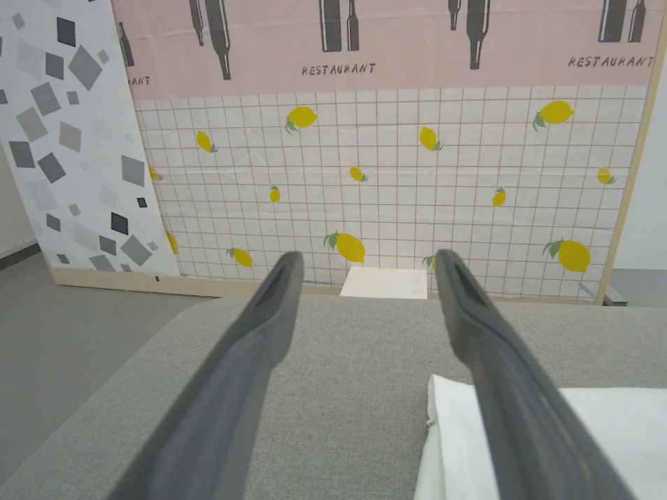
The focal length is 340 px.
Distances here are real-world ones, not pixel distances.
Straight-line distance, pixel <227, 314> to pixel <638, 282>: 1.246 meters.
Comparing pixel <465, 160> and pixel <638, 282>, the smaller distance from the camera belongs to pixel <465, 160>.
The Euclidean distance from pixel <280, 51> to pixel <379, 405> measures 0.808 meters.
The range from the camera to pixel <151, 212> is 1.081 meters.
